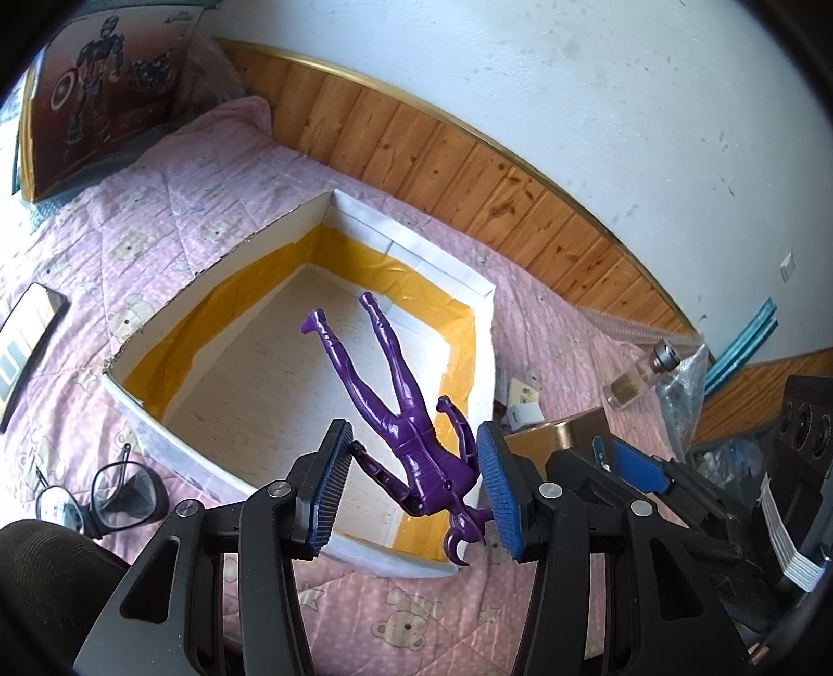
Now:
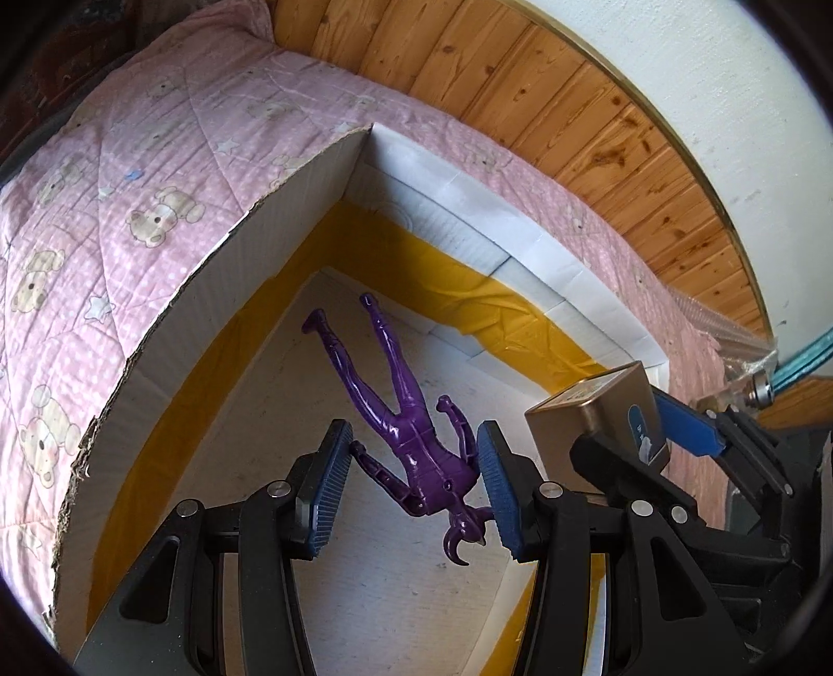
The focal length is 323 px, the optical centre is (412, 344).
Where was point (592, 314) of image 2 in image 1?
[437, 263]
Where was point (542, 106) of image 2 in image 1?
[449, 180]
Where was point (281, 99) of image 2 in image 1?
[280, 179]
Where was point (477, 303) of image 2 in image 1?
[383, 271]
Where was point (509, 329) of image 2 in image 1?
[402, 284]
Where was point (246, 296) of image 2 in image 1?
[285, 243]
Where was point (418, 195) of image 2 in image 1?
[352, 218]
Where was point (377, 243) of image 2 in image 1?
[335, 244]
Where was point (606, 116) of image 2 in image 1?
[496, 179]
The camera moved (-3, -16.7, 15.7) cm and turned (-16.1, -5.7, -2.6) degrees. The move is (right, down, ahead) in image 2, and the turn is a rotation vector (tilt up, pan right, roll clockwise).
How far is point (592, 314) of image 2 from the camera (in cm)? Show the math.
Match in image 1: (437, 263)
Lens distortion: too large to triangulate
Estimated depth ≈ 15.6 cm
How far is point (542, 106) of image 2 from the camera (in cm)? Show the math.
Match in image 1: (449, 180)
Lens distortion: too large to triangulate
Estimated depth ≈ 34.8 cm
